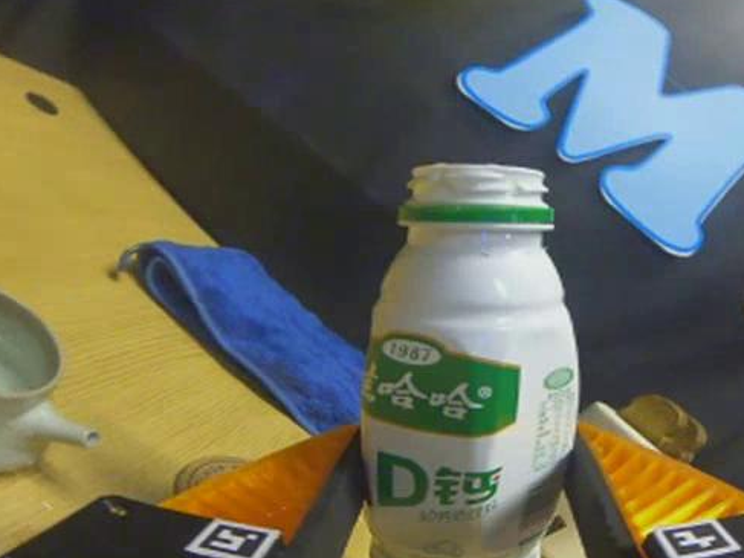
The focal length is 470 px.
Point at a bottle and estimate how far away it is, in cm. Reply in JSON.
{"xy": [469, 361], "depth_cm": 10.1}
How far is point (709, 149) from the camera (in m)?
0.45
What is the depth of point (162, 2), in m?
0.44
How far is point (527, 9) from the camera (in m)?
0.43
